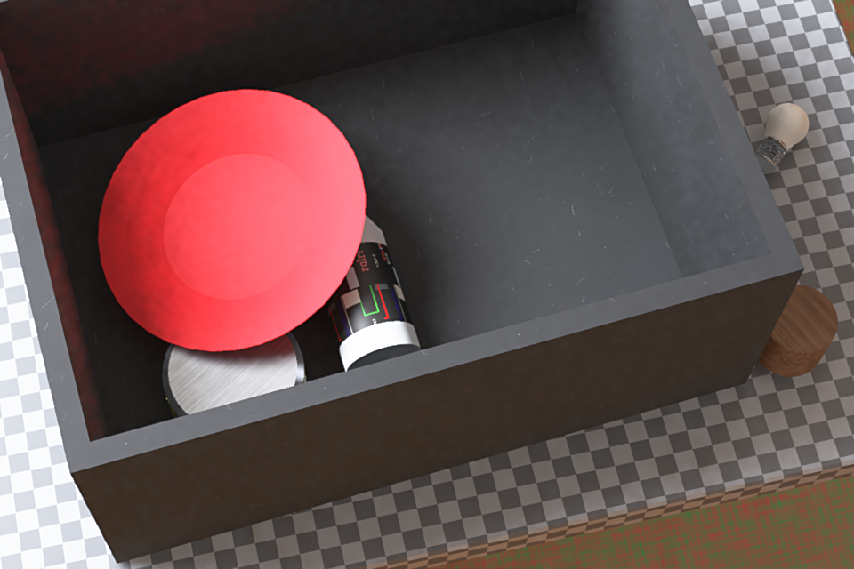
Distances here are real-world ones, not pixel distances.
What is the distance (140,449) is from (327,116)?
34.6cm

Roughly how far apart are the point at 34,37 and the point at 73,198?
132 millimetres

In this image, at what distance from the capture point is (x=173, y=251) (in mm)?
1086

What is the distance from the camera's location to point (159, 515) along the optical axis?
0.983 m

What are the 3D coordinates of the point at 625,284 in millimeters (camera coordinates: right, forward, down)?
(127, 1117, 0)

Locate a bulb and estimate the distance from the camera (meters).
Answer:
(781,134), 1.142 meters

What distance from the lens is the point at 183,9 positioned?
1.059 metres

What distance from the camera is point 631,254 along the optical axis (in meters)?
1.126

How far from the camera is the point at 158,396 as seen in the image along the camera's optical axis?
1.079 m

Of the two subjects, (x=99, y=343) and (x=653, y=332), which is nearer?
(x=653, y=332)

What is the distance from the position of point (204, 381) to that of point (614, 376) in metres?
0.244

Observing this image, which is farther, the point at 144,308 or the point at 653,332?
the point at 144,308

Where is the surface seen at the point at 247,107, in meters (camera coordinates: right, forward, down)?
(-0.112, 1.094, -0.111)

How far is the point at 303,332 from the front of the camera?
3.605 ft

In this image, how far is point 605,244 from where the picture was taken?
1.129 meters

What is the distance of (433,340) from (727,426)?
189 mm

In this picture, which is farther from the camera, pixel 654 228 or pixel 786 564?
pixel 786 564

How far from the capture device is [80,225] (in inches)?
44.35
